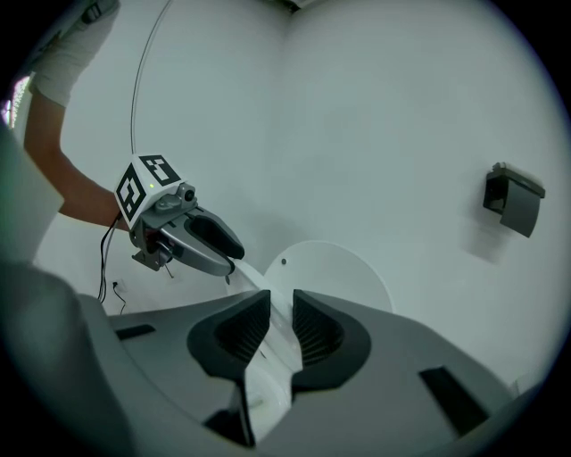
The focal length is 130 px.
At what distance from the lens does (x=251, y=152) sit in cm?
75.4

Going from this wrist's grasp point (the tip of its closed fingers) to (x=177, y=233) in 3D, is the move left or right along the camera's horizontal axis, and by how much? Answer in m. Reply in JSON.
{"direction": "left", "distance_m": 0.118}

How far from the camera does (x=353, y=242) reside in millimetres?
487

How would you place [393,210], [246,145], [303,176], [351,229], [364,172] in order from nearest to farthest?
1. [393,210]
2. [364,172]
3. [351,229]
4. [303,176]
5. [246,145]

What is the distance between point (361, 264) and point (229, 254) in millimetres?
228

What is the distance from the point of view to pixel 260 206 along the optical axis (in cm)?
90.0

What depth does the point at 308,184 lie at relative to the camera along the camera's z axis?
616 millimetres

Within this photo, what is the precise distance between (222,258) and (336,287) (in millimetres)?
223

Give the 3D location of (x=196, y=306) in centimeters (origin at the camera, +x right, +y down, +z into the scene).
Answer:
(-5.3, 4.8, 6.6)

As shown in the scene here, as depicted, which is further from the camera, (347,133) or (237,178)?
(237,178)

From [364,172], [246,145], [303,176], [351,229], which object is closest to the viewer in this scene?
[364,172]

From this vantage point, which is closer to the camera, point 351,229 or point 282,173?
point 351,229

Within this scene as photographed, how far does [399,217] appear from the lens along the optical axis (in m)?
0.361

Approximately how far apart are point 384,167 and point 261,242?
0.812m

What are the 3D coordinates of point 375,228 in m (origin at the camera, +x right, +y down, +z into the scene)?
(0.321, 0.007, 0.425)

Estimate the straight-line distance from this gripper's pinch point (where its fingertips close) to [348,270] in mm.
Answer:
186

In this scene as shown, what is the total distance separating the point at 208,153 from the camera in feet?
1.959

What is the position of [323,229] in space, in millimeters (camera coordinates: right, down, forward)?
(173, 13, 585)

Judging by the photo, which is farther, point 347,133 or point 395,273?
point 347,133

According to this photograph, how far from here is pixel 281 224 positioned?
0.779 metres

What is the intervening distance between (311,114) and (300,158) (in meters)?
0.229

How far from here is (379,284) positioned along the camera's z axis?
0.629ft

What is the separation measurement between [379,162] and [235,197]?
0.738 m

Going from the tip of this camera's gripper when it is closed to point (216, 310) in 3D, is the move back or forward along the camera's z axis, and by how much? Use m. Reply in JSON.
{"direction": "back", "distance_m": 0.040}

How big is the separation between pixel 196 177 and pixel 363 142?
2.510 ft

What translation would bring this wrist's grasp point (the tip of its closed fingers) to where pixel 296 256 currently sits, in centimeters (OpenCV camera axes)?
(3.7, 2.0, 22.0)

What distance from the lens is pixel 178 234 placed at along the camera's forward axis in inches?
5.31
